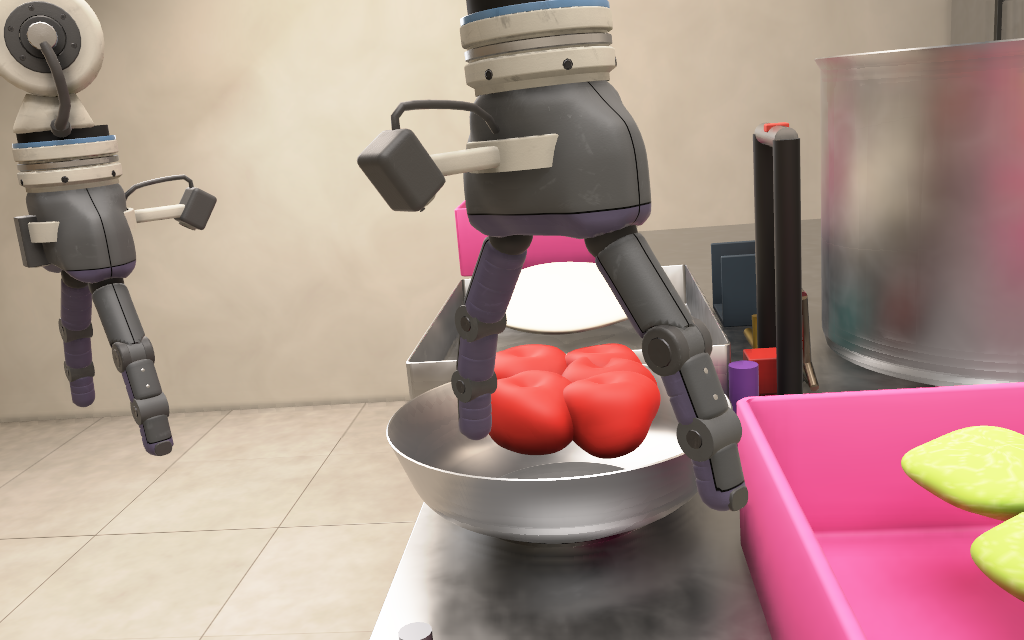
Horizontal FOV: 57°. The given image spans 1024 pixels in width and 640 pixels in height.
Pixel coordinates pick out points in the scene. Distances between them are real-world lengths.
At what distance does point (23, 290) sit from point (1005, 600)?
4235 mm

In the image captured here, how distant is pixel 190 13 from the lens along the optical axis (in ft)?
12.361

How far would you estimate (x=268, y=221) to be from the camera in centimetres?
394.9

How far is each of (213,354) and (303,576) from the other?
1744mm

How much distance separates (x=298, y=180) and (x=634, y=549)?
10.808 feet

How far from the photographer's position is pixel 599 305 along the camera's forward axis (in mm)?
1306

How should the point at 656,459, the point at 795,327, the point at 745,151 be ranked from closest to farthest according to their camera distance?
the point at 656,459 < the point at 795,327 < the point at 745,151

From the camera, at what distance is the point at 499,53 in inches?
13.77

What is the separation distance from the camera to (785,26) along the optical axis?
3604 millimetres

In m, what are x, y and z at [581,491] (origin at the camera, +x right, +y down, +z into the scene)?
(0.058, 0.142, 0.782)

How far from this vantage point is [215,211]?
3956mm

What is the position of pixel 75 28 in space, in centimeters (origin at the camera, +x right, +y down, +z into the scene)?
(-25.4, -16.9, 54.8)

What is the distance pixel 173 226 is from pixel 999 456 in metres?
3.802

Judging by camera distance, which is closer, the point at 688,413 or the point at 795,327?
the point at 688,413

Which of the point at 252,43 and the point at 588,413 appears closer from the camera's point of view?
the point at 588,413

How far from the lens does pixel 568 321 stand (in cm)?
127.2

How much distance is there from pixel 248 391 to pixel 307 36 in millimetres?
1533

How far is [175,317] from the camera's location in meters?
4.085

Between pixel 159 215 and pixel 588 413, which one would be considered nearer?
pixel 159 215

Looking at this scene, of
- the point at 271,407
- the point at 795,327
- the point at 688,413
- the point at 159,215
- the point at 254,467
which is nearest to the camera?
the point at 688,413

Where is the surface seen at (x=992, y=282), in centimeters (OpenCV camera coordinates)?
(57.8, -4.5, 113.4)

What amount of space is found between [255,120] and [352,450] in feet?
4.634

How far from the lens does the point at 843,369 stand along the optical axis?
51.49 inches
